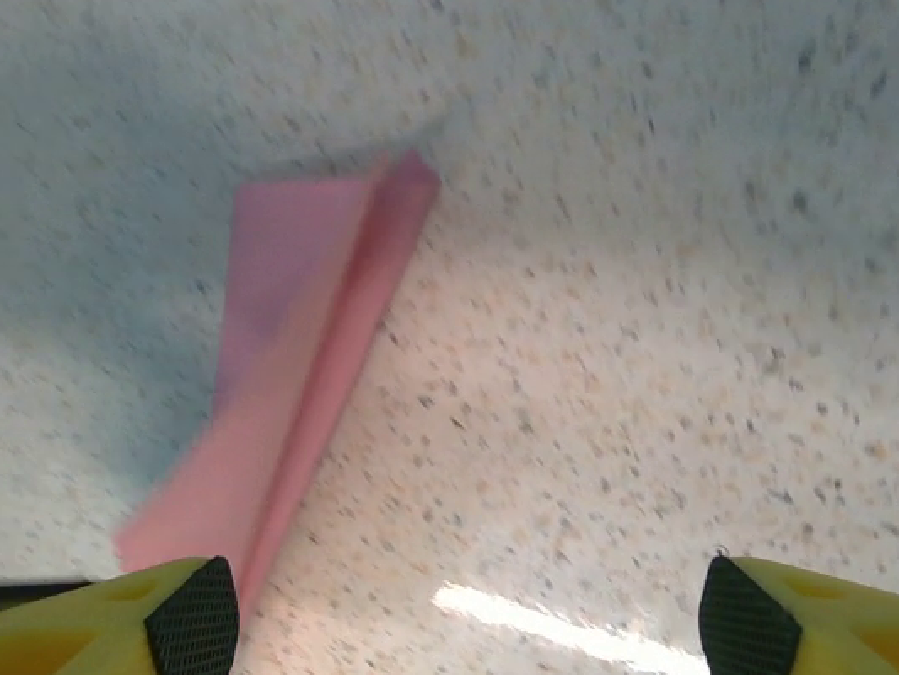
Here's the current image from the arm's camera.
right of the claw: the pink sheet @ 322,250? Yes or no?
No.
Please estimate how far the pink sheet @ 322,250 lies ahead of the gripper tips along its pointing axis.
13.1 centimeters.
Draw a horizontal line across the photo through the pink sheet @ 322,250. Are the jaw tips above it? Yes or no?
No.
